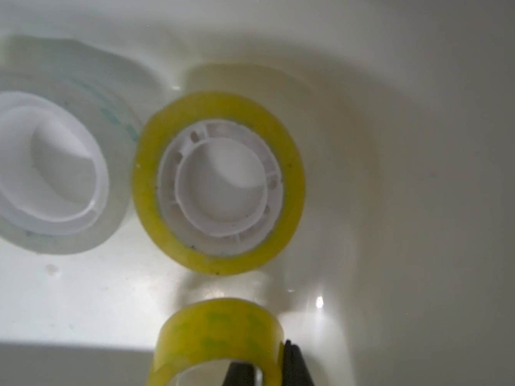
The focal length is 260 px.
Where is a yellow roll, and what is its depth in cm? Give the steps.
Position in the image: (198, 107)
Edge pixels: (202, 272), (236, 94)
Size in the image = √((236 - 202)² + (272 - 94)²) = 181 px
True size ≈ 4.8 cm
Distance = focal length · true size / size in the image = 260 · 4.8 / 181 = 6.9 cm
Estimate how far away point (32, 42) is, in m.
0.073
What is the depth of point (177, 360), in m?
0.080
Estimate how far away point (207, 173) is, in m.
0.078
